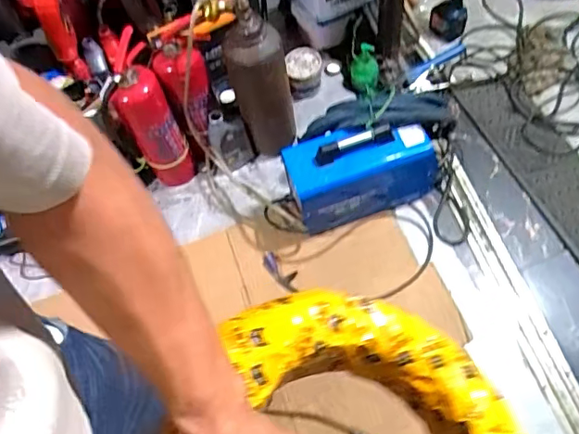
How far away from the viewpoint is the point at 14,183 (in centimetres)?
27.6

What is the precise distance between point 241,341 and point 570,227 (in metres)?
1.23

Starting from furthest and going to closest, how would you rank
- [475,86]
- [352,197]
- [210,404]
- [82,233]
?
[475,86]
[352,197]
[210,404]
[82,233]

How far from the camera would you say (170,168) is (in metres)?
1.53

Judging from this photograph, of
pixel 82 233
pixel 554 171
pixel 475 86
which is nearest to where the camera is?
pixel 82 233

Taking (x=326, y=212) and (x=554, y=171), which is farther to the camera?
(x=554, y=171)

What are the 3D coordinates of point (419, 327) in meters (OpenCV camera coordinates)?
(0.150, 0.128, 0.609)

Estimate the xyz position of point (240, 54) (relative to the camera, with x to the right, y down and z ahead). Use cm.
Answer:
(-11.9, -39.5, 128.3)

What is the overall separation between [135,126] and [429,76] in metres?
0.89

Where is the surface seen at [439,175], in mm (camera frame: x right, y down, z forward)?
(421, -116, 1476)

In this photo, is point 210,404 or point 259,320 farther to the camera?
point 259,320

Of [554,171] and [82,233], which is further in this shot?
[554,171]

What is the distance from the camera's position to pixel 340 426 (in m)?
1.23

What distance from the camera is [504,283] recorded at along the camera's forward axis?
1.39m

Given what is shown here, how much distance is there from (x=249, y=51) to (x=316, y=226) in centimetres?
49.1

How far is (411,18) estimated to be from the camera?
1.91 metres

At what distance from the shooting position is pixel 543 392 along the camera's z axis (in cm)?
123.8

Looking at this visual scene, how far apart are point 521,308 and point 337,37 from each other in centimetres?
101.7

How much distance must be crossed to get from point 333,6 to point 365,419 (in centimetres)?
115.2

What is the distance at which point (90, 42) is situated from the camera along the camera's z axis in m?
1.57

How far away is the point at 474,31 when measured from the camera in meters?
1.81

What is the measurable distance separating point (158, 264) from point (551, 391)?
1194mm

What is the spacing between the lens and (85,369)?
571 millimetres
